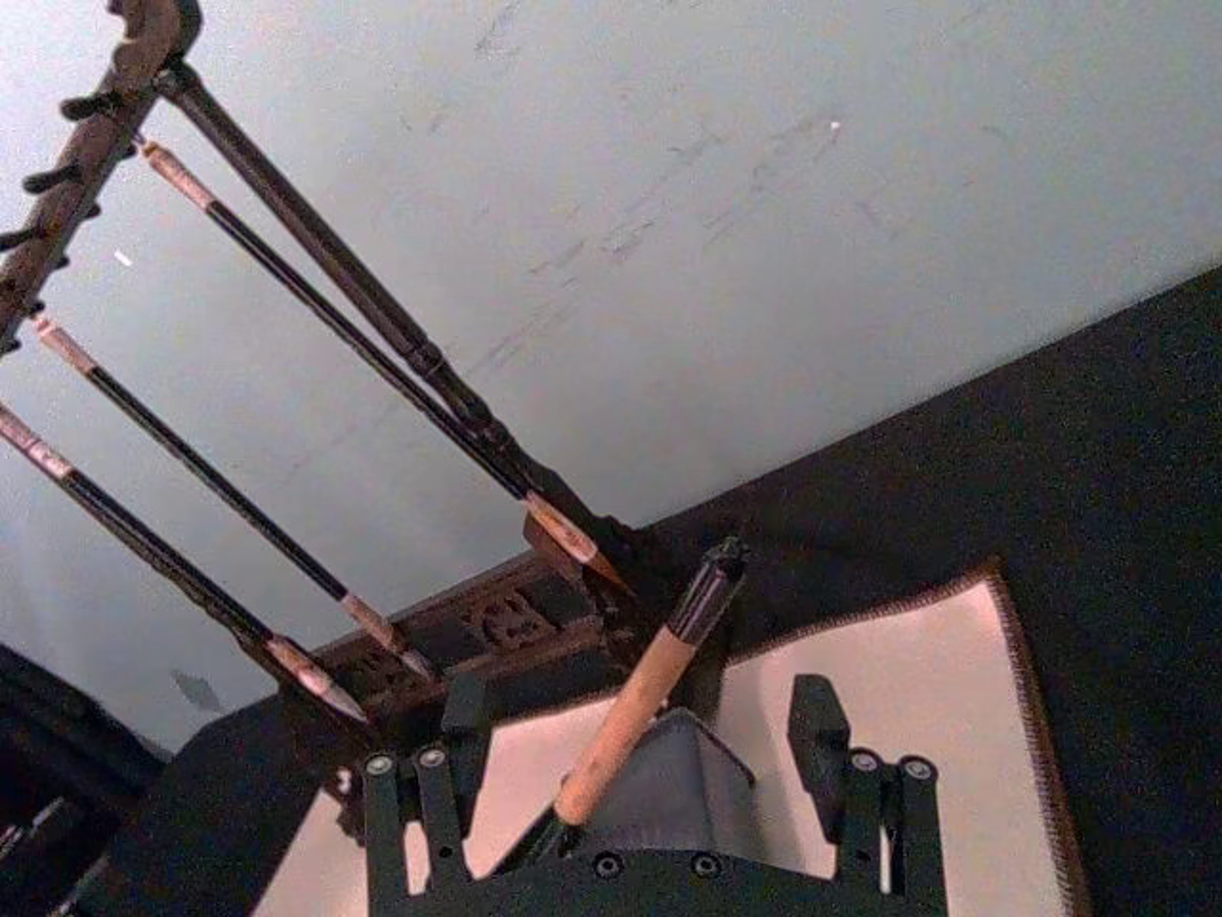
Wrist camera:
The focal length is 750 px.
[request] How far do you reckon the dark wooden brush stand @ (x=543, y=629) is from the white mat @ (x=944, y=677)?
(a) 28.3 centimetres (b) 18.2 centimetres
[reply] (b) 18.2 centimetres
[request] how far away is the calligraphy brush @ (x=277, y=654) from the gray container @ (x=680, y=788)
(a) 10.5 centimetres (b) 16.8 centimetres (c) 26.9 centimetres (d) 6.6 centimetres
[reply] (c) 26.9 centimetres
